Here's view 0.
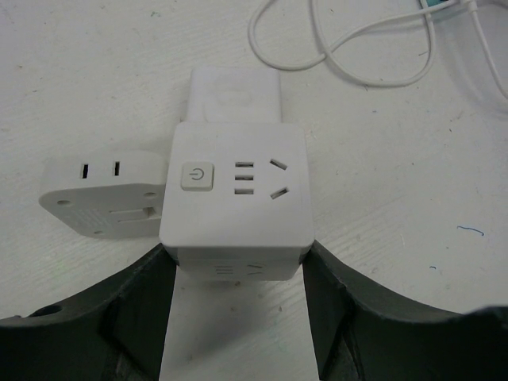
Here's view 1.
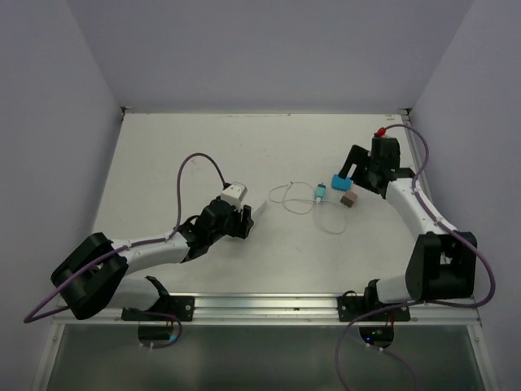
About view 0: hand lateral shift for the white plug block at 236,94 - 4 mm to the left
